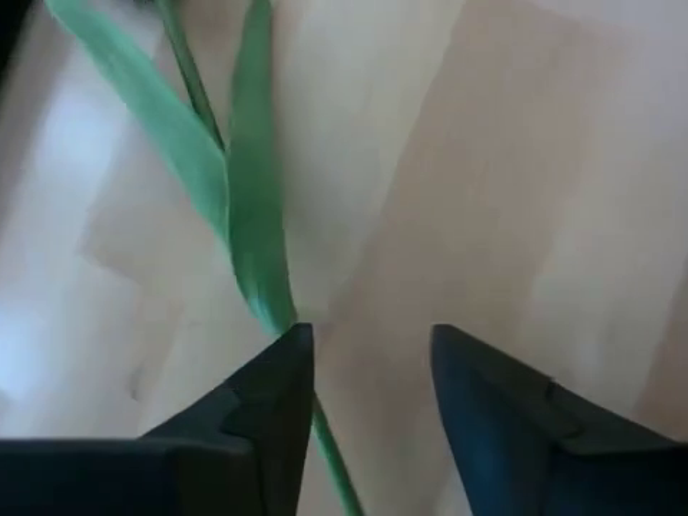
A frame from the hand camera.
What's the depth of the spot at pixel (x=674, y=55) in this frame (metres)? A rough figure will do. 0.11 m
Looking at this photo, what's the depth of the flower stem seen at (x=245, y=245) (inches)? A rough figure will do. 5 in
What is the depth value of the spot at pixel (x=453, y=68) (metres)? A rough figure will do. 0.12 m
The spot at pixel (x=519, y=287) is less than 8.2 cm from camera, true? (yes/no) No
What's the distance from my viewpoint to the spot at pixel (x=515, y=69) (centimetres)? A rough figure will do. 12 cm
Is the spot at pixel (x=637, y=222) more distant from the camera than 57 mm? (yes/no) Yes
